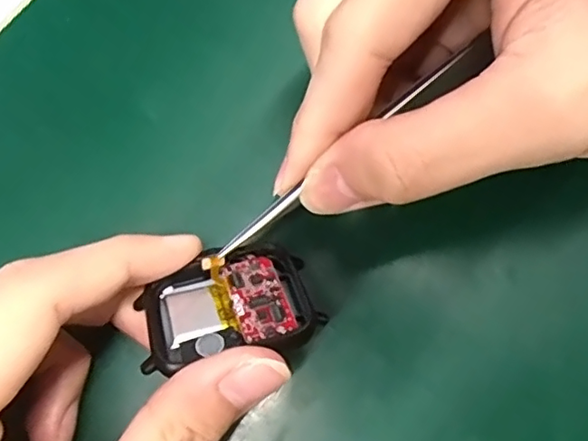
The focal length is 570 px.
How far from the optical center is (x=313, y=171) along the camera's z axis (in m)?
0.155

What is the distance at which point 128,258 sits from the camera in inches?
5.91

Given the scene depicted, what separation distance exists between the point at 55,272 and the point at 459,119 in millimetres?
101

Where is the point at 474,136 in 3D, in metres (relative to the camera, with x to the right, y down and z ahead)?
(0.041, -0.019, 0.130)

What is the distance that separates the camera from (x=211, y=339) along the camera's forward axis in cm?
15.0

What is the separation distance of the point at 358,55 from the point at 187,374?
0.281ft

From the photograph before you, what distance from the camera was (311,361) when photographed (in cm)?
18.2

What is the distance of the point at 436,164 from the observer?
0.134 metres

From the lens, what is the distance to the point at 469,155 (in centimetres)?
13.2

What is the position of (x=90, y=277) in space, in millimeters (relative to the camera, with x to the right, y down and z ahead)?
(-50, 14, 142)

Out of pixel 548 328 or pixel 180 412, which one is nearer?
pixel 180 412

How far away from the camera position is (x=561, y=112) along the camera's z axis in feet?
0.404

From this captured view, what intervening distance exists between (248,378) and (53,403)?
0.200 ft

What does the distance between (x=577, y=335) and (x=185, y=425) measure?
122 millimetres

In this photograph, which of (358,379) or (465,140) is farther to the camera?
(358,379)

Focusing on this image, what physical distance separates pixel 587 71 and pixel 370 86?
4.8 centimetres

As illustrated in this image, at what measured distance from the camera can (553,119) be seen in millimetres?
124

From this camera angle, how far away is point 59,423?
158mm

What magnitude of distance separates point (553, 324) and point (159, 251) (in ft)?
0.400

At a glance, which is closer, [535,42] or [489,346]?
[535,42]

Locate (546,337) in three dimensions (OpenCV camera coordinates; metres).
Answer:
(0.079, 0.036, 0.179)
